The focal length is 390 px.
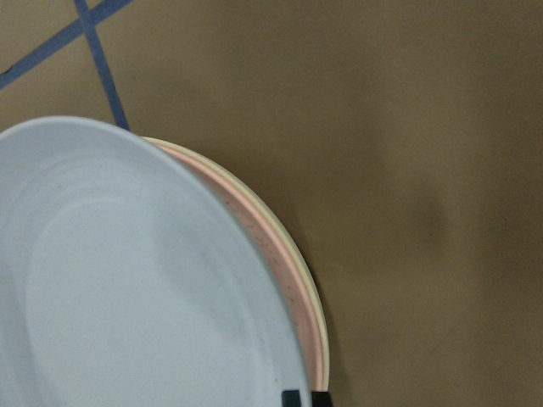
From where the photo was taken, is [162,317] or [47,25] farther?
[47,25]

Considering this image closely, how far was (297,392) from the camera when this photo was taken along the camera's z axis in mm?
151

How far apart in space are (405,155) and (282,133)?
0.209ft

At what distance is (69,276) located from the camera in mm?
211

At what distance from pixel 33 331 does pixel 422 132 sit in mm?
236

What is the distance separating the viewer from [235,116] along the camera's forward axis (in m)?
0.219

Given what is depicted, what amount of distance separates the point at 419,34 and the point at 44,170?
190 millimetres

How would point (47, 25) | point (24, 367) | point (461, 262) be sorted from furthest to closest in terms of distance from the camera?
point (47, 25), point (24, 367), point (461, 262)

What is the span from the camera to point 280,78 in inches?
7.98

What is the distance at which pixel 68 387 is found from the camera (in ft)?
0.731

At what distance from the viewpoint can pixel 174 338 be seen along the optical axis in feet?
0.644

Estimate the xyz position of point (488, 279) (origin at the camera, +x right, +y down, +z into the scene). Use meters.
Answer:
(0.100, 0.036, 0.182)

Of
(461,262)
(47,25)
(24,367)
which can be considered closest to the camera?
(461,262)

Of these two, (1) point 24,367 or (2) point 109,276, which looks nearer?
(2) point 109,276

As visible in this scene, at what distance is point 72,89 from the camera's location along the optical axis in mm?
269

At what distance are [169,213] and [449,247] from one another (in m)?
0.137

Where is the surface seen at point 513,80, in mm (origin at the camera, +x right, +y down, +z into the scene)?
(99, -50, 160)

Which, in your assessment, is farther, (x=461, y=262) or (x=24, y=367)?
(x=24, y=367)

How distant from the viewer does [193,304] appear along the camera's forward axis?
19.7 centimetres

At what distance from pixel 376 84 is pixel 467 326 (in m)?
0.124

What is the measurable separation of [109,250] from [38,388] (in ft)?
0.331

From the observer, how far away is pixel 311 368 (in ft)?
0.638

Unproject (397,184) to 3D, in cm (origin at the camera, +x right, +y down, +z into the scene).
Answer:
(6.0, -0.9, 18.9)
